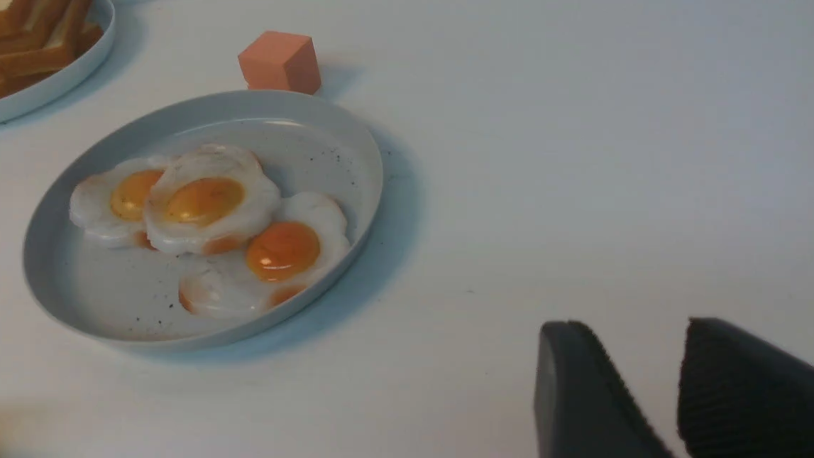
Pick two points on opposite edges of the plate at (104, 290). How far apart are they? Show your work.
Actual span ≈ 18.3 cm
Opposite edges: (30, 288), (380, 156)
Span in the image = √((380 - 30)² + (288 - 156)²) = 374 px
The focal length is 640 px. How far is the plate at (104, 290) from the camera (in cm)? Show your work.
Depth = focal length × actual span / span in the image = 640 × 18.3 / 374 = 31.3 cm
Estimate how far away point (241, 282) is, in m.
0.30
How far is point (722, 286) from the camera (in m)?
0.28
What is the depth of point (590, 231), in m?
0.31
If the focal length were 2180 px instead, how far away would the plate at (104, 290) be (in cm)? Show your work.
Depth = focal length × actual span / span in the image = 2180 × 18.3 / 374 = 106.7 cm
